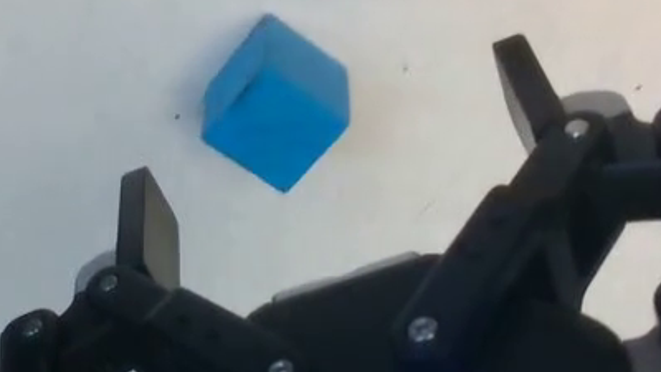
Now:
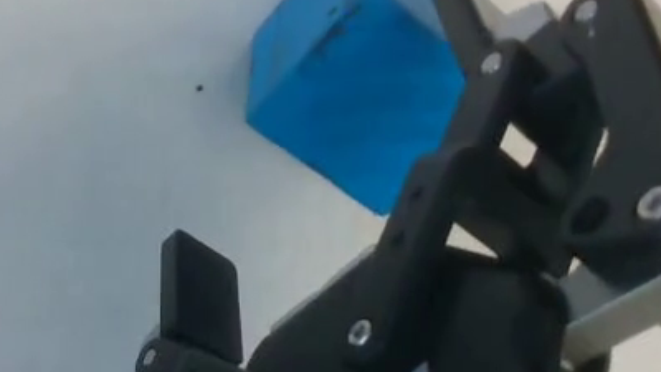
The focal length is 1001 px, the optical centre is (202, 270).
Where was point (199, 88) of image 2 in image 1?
[176, 116]
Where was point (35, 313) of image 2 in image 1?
[68, 264]
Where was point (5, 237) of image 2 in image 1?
[50, 212]
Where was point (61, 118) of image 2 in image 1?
[88, 135]
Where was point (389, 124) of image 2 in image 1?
[282, 140]
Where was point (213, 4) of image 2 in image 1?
[183, 66]
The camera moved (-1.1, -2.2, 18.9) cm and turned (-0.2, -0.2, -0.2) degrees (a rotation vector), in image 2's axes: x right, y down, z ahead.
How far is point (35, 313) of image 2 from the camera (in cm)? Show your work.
Same point in image 1: (68, 264)
Lens distortion: small
Without the rotation = (68, 264) rotated by (0.2, 0.2, 0.2) degrees = (72, 260)
Disparity in y = 260 - 313 = -53 px
Pixels from centre = 260 - 270 = -10 px
Depth = (focal length · move down - pixels from centre · move ahead) / disparity = (1001 · (-2.2) - (-10) · 18.9) / (-53) = (-2202.2 - (-189)) / (-53) = -2013.2 / (-53) = 38.0 cm
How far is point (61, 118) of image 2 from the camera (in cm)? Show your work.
Same point in image 1: (88, 135)
Lens distortion: small
Without the rotation = (88, 135) rotated by (0.2, 0.2, 0.2) degrees = (92, 131)
Disparity in x = 92 - 61 = 31 px
Pixels from centre = 92 - 202 = -110 px
Depth = (focal length · move right - pixels from centre · move ahead) / disparity = (1001 · (-1.1) - (-110) · 18.9) / 31 = (-1101.1 - (-2079)) / 31 = 977.9 / 31 = 31.5 cm
